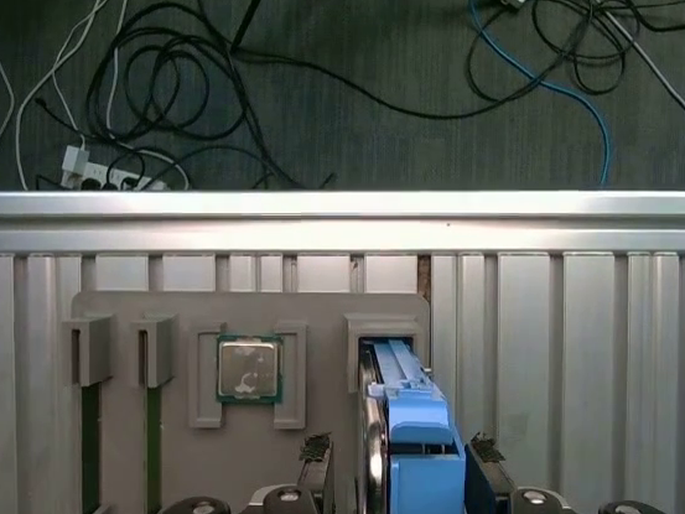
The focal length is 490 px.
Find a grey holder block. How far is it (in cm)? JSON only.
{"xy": [290, 411], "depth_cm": 27.4}
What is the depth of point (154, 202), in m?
0.29
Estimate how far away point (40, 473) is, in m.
0.29
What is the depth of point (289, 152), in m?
1.11
